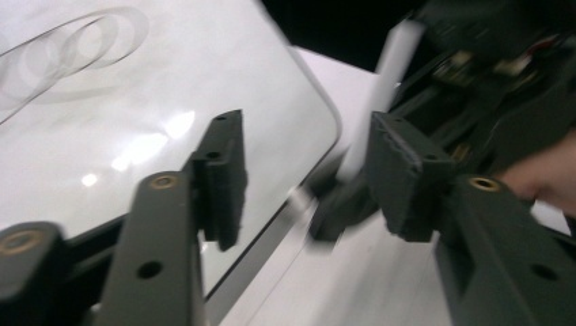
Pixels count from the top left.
1. The spot at pixel [446, 167] and the spot at pixel [363, 215]: distance in centimetres? Leave out the unit.
7.7
2. How far from the camera would you say the spot at pixel [526, 40] is in centimetres? Leave out the unit.
11.9
3. Relative to the camera, is the spot at pixel [363, 215] nearer than the spot at pixel [446, 167]? (Y/N)
N
4. how far behind the spot at pixel [523, 18], depth-wise, is the spot at pixel [266, 171] in centimetres? Leave out the unit.
12.6
5. Looking at this photo, what's the depth of the spot at pixel [538, 230] in centimetres? Leave out the unit.
6.4
6. Report the point-to-point distance between the spot at pixel [318, 82] and the spot at pixel [266, 171]. [centimetres] Leave out the unit.
25.4
